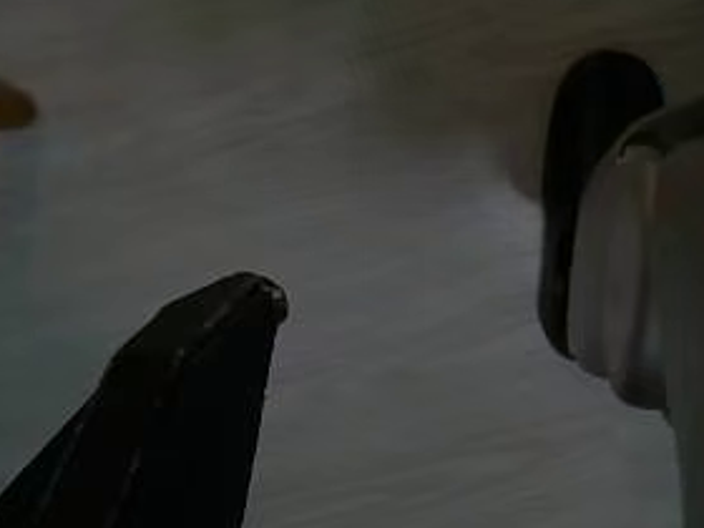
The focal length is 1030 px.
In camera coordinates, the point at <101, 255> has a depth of 67 cm.
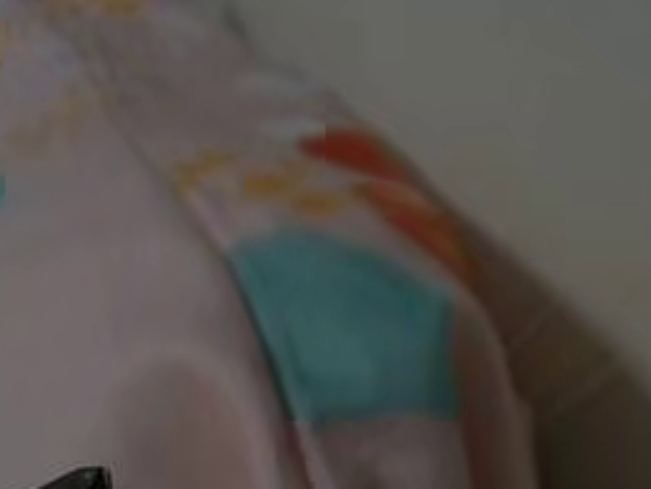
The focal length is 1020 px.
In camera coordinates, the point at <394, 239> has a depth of 18 cm.
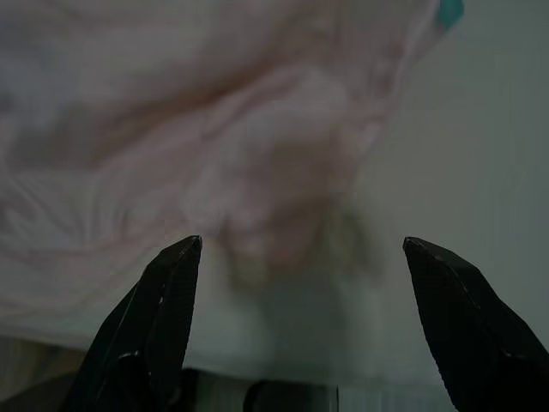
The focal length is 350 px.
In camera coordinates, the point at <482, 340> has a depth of 7 cm.
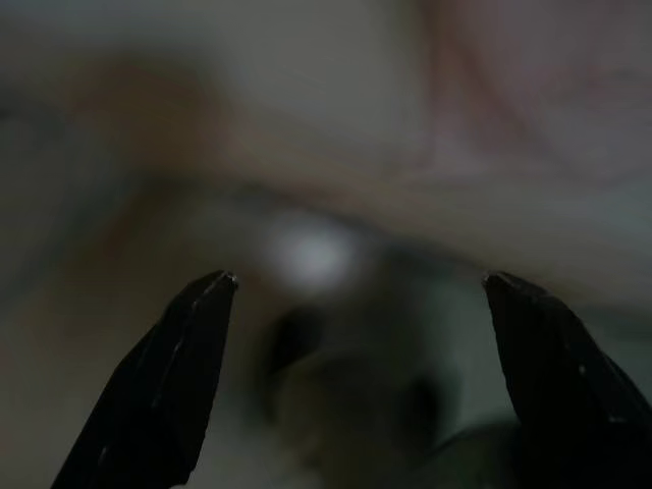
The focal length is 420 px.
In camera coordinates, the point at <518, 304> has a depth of 9 cm.
